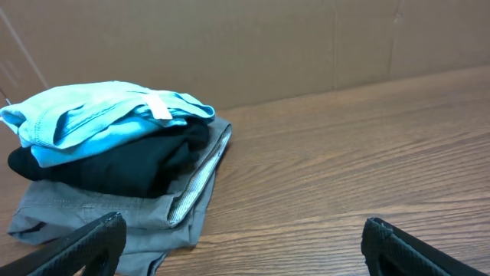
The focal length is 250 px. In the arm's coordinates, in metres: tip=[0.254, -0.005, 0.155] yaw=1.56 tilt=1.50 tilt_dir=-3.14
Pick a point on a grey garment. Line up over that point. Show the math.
Grey garment: at (58, 207)
Where the gripper would land: below the image
Error right in the image ≈ -0.236 m
Error up in the image ≈ 0.141 m
Image right, in the arm's axes = (cos(yaw), sin(yaw)) = (cos(1.56), sin(1.56)) = (0.011, 1.000)
Image up, in the arm's axes = (-sin(yaw), cos(yaw)) = (-1.000, 0.011)
Move = error right × image right + error up × image up = -0.236 × (0.011, 1.000) + 0.141 × (-1.000, 0.011) = (-0.144, -0.234) m
New position = tip + move = (0.254, -0.005) + (-0.144, -0.234) = (0.110, -0.239) m
Distance to move = √((-0.144)² + (-0.234)²) = 0.275 m
Lined up to begin with (within 0.02 m)? 0.275 ≥ 0.02, so no
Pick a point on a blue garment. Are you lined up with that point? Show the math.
Blue garment: at (79, 119)
Where the gripper would land: below the image
Error right in the image ≈ -0.179 m
Error up in the image ≈ 0.169 m
Image right, in the arm's axes = (cos(yaw), sin(yaw)) = (cos(1.56), sin(1.56)) = (0.011, 1.000)
Image up, in the arm's axes = (-sin(yaw), cos(yaw)) = (-1.000, 0.011)
Move = error right × image right + error up × image up = -0.179 × (0.011, 1.000) + 0.169 × (-1.000, 0.011) = (-0.171, -0.177) m
New position = tip + move = (0.254, -0.005) + (-0.171, -0.177) = (0.083, -0.182) m
Distance to move = √((-0.171)² + (-0.177)²) = 0.246 m
Lined up (within 0.02 m)? 0.246 ≥ 0.02, so no
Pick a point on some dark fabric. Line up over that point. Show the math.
Dark fabric: at (132, 171)
Where the gripper would land: below the image
Error right in the image ≈ -0.131 m
Error up in the image ≈ 0.143 m
Image right, in the arm's axes = (cos(yaw), sin(yaw)) = (cos(1.56), sin(1.56)) = (0.011, 1.000)
Image up, in the arm's axes = (-sin(yaw), cos(yaw)) = (-1.000, 0.011)
Move = error right × image right + error up × image up = -0.131 × (0.011, 1.000) + 0.143 × (-1.000, 0.011) = (-0.144, -0.129) m
New position = tip + move = (0.254, -0.005) + (-0.144, -0.129) = (0.110, -0.134) m
Distance to move = √((-0.144)² + (-0.129)²) = 0.193 m
Lined up to begin with (within 0.02 m)? 0.193 ≥ 0.02, so no
